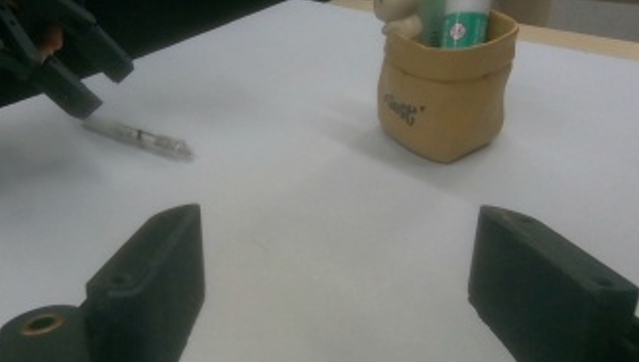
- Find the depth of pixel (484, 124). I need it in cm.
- 27.3 cm.
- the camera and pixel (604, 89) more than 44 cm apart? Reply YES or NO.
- NO.
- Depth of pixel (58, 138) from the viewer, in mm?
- 364 mm.
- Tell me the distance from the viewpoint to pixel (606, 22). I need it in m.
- 1.433 m.
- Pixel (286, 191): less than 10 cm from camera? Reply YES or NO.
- NO.
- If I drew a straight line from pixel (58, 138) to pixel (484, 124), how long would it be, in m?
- 0.345 m.
